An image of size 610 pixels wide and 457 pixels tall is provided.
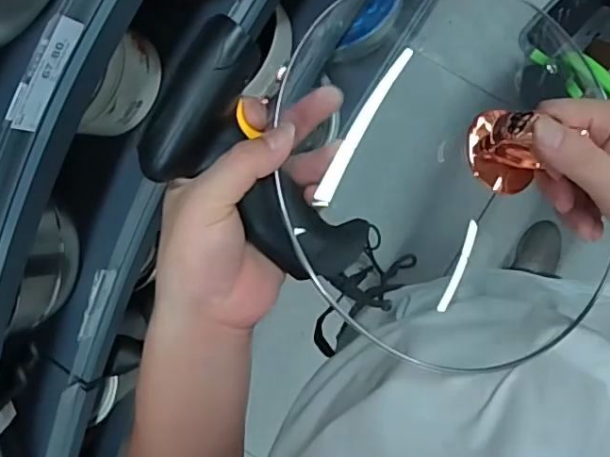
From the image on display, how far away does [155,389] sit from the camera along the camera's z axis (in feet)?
1.074

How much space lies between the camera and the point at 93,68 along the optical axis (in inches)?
18.97

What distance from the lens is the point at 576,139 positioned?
0.851 feet

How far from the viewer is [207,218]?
29.1 centimetres

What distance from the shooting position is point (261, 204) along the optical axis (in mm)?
316

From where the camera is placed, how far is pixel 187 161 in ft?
0.999

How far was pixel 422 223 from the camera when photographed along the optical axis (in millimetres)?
1520

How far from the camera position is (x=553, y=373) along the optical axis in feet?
1.096
